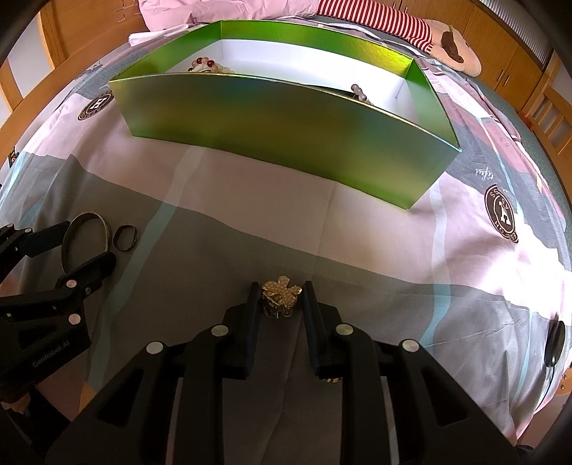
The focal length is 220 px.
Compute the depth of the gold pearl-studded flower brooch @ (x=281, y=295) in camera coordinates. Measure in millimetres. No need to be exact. ~115 mm
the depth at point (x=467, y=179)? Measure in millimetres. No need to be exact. ~186 mm
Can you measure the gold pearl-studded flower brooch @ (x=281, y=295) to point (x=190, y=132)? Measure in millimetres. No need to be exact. ~142 mm
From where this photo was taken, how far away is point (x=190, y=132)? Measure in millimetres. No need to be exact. ~153 mm
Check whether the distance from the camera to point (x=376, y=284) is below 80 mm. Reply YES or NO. NO
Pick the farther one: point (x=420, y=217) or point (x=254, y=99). point (x=420, y=217)
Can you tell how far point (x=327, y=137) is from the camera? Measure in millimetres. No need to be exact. ~126 mm
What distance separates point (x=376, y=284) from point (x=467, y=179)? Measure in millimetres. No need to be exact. ~194 mm
